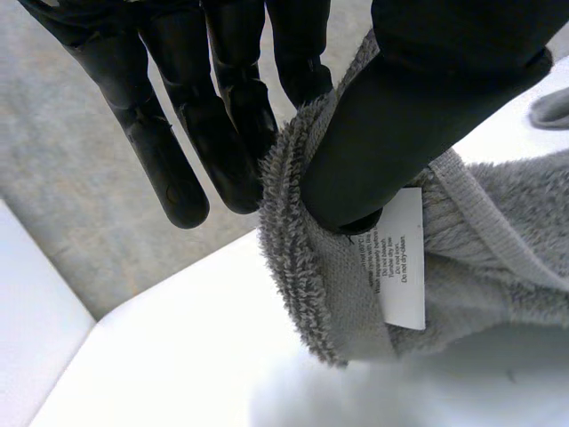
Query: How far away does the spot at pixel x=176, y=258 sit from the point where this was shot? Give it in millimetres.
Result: About 657 mm.
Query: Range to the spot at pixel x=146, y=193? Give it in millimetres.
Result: About 623 mm.
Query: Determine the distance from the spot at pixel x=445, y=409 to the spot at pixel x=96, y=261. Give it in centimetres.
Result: About 61.1 cm.
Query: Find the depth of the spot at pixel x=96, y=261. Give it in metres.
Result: About 0.630 m.
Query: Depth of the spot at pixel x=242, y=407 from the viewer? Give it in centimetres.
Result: About 29.7 cm.
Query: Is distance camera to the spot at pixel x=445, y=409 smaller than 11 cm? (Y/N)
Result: N.
